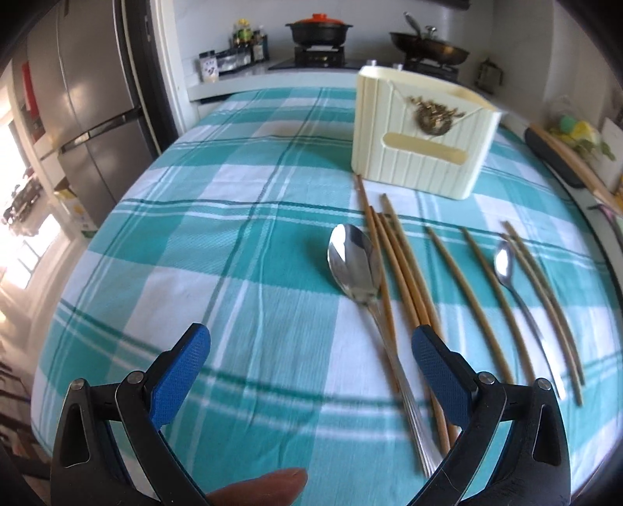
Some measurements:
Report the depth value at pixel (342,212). approximately 23.9 centimeters
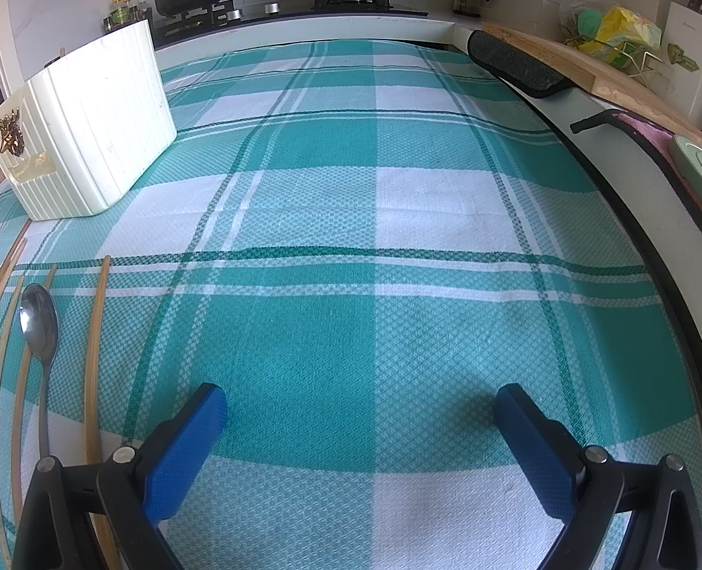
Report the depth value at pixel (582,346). approximately 11.6 centimeters
